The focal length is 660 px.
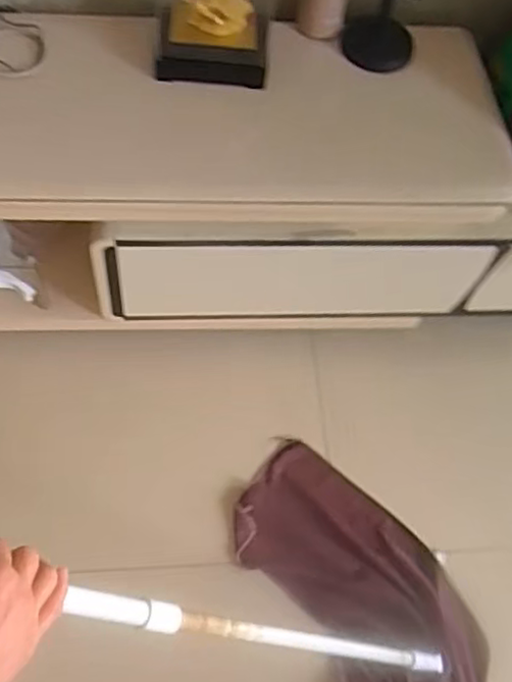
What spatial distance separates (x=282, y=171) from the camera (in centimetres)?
86.4

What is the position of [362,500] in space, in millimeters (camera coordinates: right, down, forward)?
(175, 261, 1123)

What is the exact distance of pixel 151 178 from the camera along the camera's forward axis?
2.731 ft

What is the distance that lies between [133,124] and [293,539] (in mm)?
671

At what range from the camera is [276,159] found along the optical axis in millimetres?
870

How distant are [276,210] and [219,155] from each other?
0.348ft

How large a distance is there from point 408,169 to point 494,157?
125mm

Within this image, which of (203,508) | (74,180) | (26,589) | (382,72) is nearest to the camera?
(26,589)

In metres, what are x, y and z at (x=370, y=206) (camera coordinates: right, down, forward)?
(0.152, -0.180, 0.879)

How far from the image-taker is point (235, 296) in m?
1.062

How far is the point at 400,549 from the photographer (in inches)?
42.69

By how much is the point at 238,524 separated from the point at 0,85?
738mm

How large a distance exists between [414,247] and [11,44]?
64.1 cm

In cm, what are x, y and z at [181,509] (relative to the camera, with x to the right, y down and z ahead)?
(-12.5, 27.6, 110.6)

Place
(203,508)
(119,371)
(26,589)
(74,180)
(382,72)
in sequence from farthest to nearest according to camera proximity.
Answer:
(119,371), (203,508), (382,72), (74,180), (26,589)

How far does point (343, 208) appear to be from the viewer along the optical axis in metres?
0.876

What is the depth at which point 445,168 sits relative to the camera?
90.4 cm

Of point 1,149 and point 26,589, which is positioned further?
point 1,149

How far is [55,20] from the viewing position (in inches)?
36.28

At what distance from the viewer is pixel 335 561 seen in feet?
3.450

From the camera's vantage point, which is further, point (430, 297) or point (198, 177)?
point (430, 297)

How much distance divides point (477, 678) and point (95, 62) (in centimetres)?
104.9

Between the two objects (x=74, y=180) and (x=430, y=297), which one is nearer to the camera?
(x=74, y=180)
